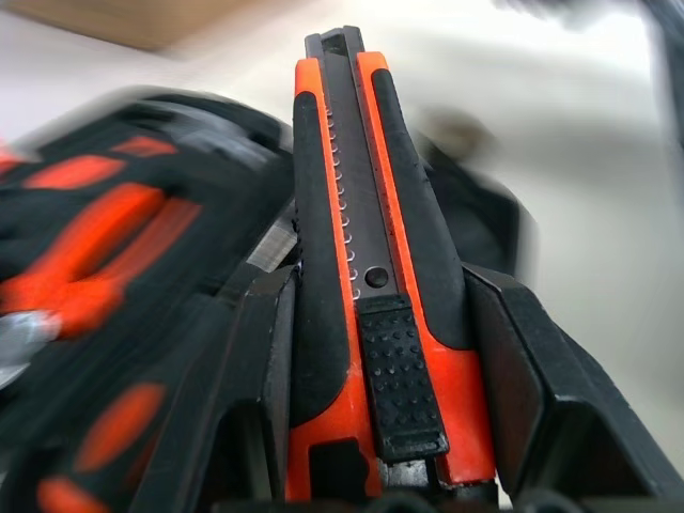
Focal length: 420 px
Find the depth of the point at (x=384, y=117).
about 12.5 cm

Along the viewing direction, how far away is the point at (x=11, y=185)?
about 21.9 cm

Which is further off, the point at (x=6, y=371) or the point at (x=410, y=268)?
the point at (x=6, y=371)

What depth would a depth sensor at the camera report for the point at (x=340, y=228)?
about 10.2 cm

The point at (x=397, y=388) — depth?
about 7.4 cm

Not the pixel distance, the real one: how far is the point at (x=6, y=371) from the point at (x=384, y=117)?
about 16.1 cm

